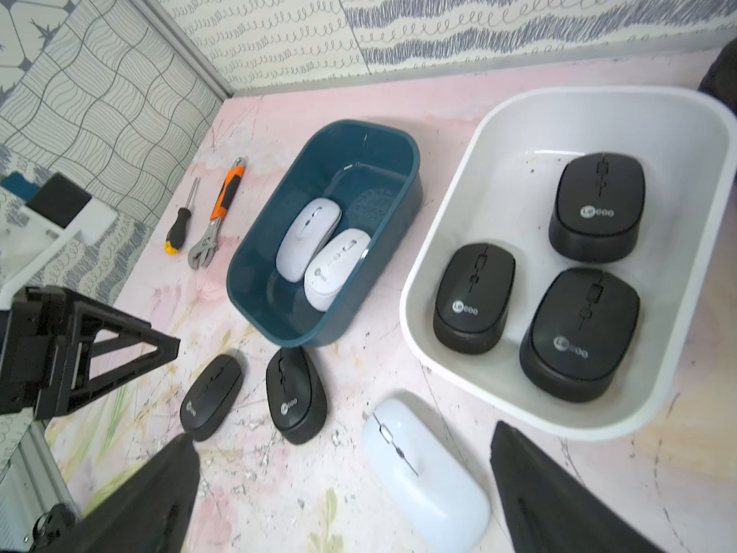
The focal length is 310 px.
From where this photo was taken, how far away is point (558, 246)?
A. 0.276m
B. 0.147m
A
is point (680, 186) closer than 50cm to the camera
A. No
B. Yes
B
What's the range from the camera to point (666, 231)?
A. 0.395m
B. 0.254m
B
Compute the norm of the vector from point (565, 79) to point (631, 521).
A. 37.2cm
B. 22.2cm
A
